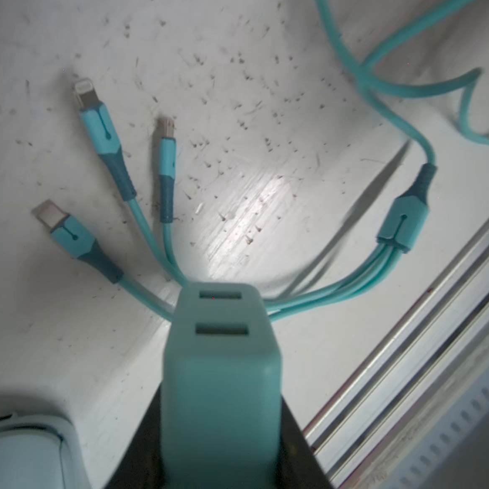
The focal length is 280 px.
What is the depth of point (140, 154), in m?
0.12
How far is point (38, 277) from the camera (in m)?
0.12
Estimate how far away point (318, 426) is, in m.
0.18
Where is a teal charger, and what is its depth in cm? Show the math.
Pixel: (222, 379)
Opposite edges: (161, 385), (281, 385)
Size in the image = 281 - 161 = 120 px
Actual size ~ 2.5 cm
Distance from the camera = focal length * actual size / size in the image = 280 * 2.5 / 120 = 5.8 cm
